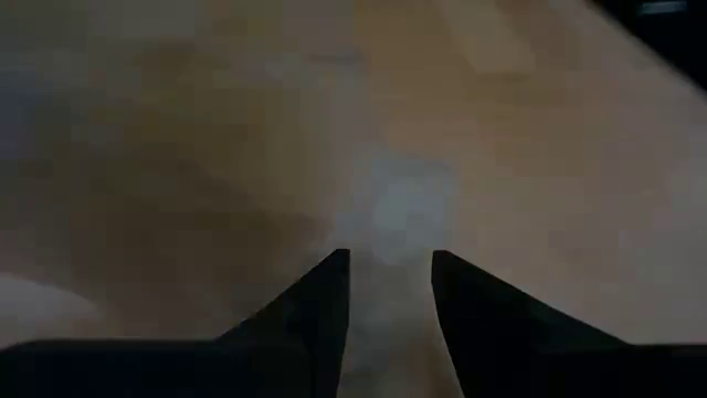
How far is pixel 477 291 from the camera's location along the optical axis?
77mm

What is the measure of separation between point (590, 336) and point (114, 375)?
2.62 inches

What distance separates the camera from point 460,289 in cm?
8.4

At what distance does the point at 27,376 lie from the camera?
0.035 metres

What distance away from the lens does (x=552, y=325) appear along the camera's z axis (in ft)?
0.201

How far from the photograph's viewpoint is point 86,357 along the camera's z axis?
1.36 inches

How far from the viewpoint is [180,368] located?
0.113 feet

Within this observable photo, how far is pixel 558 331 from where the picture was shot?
0.196ft

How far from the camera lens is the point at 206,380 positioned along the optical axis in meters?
0.035

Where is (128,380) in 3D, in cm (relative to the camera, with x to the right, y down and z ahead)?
(-2.3, 1.8, 3.5)

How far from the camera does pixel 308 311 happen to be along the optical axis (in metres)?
0.068

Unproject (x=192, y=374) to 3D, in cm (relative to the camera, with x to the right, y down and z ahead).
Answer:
(-1.6, 1.7, 3.5)

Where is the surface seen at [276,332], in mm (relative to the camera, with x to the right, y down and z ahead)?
(-13, 22, 59)
